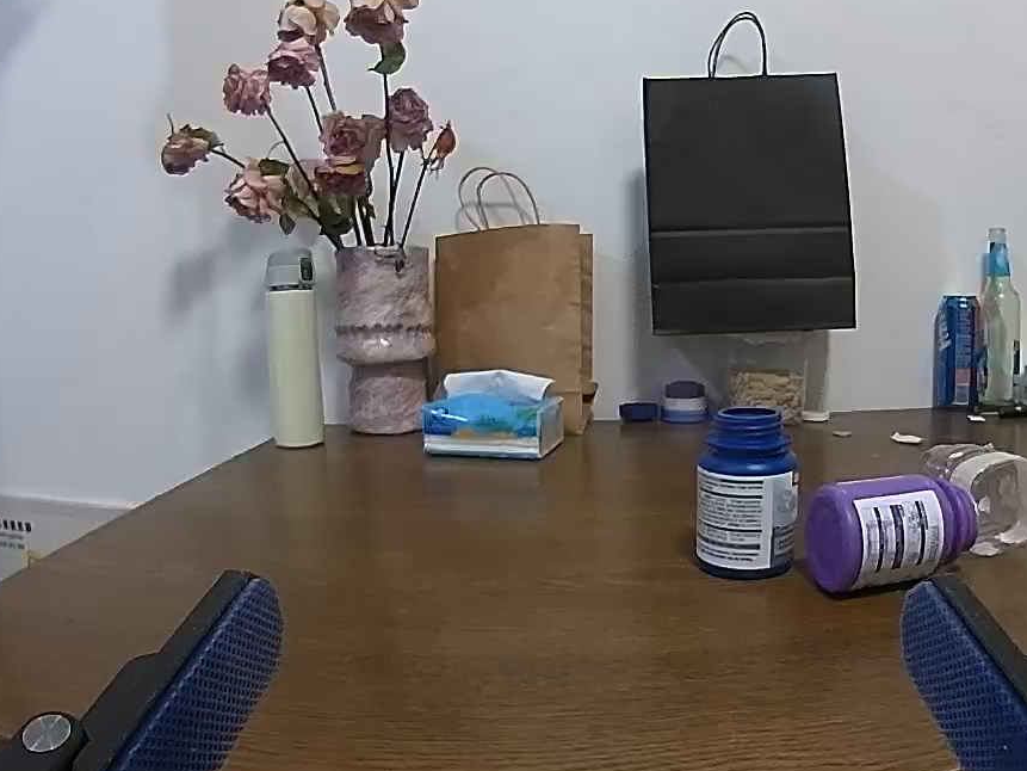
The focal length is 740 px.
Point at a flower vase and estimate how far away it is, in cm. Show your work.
Position in the image: (385, 318)
Edge pixels: (336, 340), (433, 340)
Apparent span = 433 - 336 = 97 px
Actual span ≈ 12.5 cm
Depth = focal length · actual span / apparent span = 740 · 12.5 / 97 = 95.4 cm
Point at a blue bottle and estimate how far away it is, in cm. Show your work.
Position in the image: (749, 473)
Edge pixels: (746, 407), (746, 578)
Apparent span = 578 - 407 = 171 px
Actual span ≈ 10.4 cm
Depth = focal length · actual span / apparent span = 740 · 10.4 / 171 = 45.0 cm
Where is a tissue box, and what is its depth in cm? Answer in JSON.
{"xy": [458, 425], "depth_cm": 77.5}
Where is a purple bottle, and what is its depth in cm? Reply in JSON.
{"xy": [889, 528], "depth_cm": 37.8}
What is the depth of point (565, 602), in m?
0.409
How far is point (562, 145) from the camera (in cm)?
98.0
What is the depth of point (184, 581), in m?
0.414
